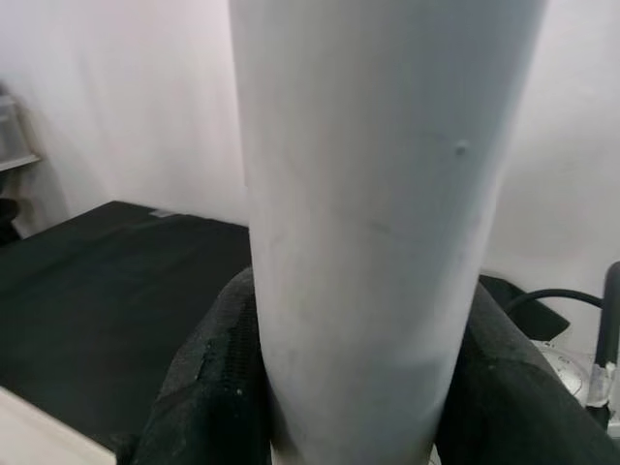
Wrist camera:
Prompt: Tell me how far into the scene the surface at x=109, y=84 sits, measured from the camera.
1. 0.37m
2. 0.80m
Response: 2

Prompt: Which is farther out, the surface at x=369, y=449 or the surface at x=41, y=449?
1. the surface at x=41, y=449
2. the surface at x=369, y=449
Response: 1

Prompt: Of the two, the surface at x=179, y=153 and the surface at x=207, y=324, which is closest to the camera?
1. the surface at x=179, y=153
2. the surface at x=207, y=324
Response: 2

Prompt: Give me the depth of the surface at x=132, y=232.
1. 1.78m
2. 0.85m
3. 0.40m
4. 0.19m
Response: 2

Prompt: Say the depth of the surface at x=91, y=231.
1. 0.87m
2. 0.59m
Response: 1

